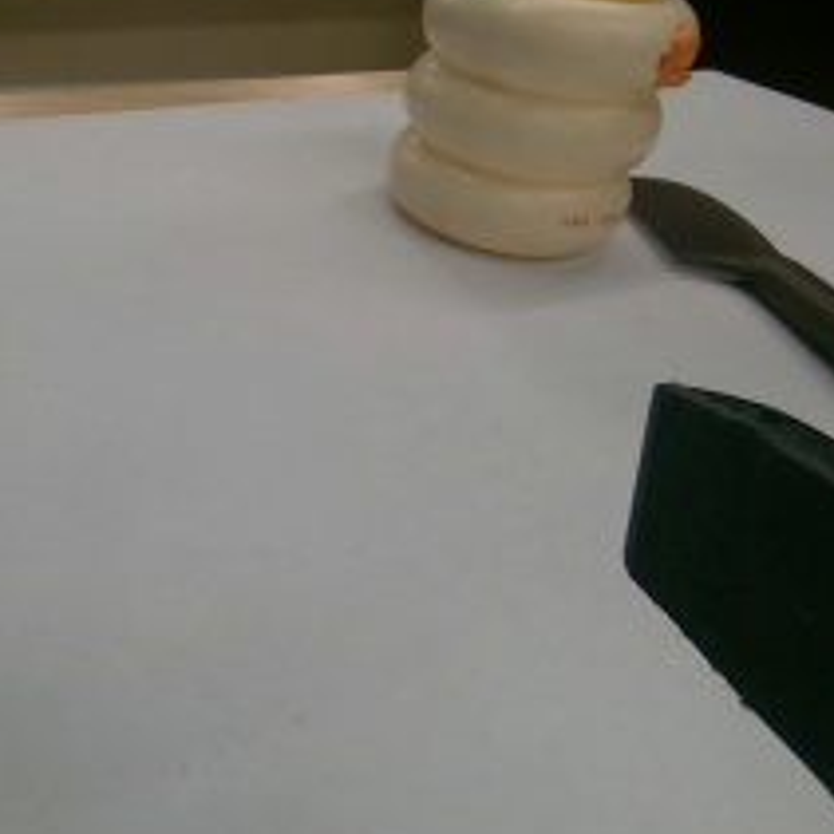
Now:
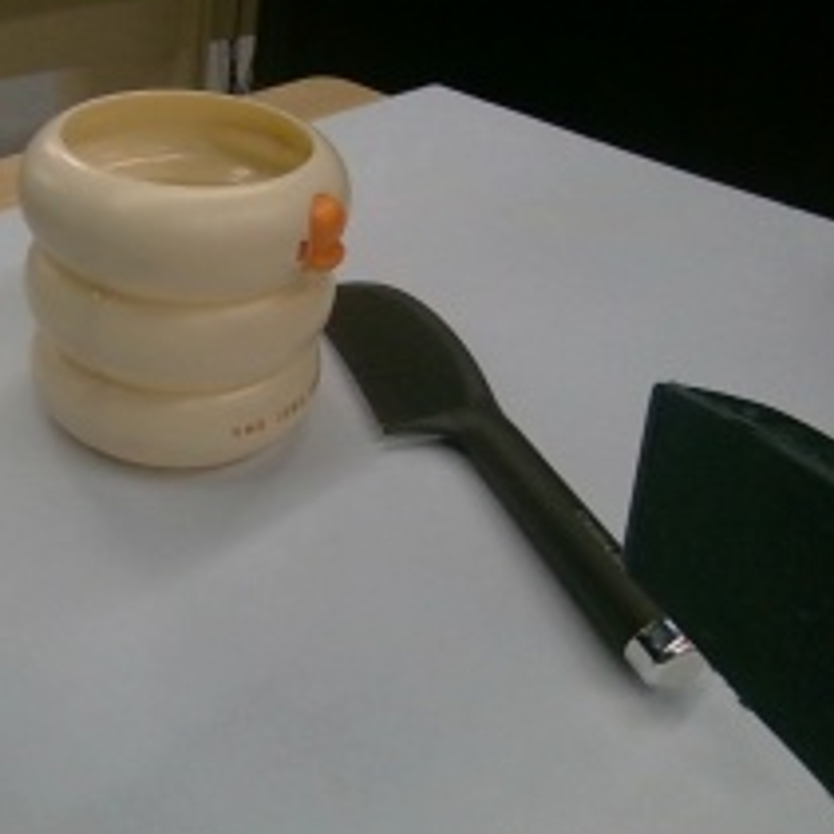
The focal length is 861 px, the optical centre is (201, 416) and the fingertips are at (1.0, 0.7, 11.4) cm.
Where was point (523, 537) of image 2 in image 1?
[799, 340]
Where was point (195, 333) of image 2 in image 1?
[551, 129]
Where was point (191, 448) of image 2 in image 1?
[522, 233]
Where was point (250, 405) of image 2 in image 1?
[580, 202]
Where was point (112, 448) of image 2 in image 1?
[451, 229]
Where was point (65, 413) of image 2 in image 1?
[412, 197]
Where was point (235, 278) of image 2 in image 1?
[602, 76]
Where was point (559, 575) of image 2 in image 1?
[831, 362]
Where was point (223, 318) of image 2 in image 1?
[577, 119]
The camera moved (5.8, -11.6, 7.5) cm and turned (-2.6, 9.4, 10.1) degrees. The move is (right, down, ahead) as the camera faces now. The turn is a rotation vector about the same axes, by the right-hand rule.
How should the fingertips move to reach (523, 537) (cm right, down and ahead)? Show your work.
Match in image 1: (799, 340)
Lens distortion: small
Without the rotation = (799, 340) rotated by (2.6, -9.4, -10.1) degrees = (590, 226)
Parallax in y = 226 − 537 = -311 px
Pixels from centre = 226 − 416 = -190 px
Depth = (focal length × move down − pixels from centre × move ahead) / parallax = (861 × (-11.6) − (-190) × 7.5) / (-311) = (-9987.6 − (-1425)) / (-311) = -8562.6 / (-311) = 27.5 cm
Right of the camera = (x − centre x) × depth / focal length = (523 − 201) × 27.5 / 861 = 10.3 cm
Down from the camera = (y − centre y) × depth / focal length = (537 − 416) × 27.5 / 861 = 3.9 cm
From the fingertips = (right, down, depth) − fingertips = (10.3, 3.9, 27.5) − (1.0, 0.7, 11.4) = (9.3, 3.2, 16.1) cm
Would the fingertips close on that exact spot? no
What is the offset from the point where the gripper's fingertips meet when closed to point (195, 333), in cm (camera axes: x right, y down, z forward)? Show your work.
Match in image 1: (551, 129)
Lens distortion: small
Without the rotation = (551, 129) rotated by (2.6, -9.4, -10.1) degrees = (344, 56)
Parallax in y = 56 − 333 = -277 px
Pixels from centre = 56 − 416 = -360 px
Depth = (focal length × move down − pixels from centre × move ahead) / parallax = (861 × (-11.6) − (-360) × 7.5) / (-277) = (-9987.6 − (-2700)) / (-277) = -7287.6 / (-277) = 26.3 cm
Right of the camera = (x − centre x) × depth / focal length = (195 − 201) × 26.3 / 861 = -0.2 cm
Down from the camera = (y − centre y) × depth / focal length = (333 − 416) × 26.3 / 861 = -2.5 cm
From the fingertips = (right, down, depth) − fingertips = (-0.2, -2.5, 26.3) − (1.0, 0.7, 11.4) = (-1.2, -3.2, 14.9) cm
Would the fingertips close on that exact spot? no
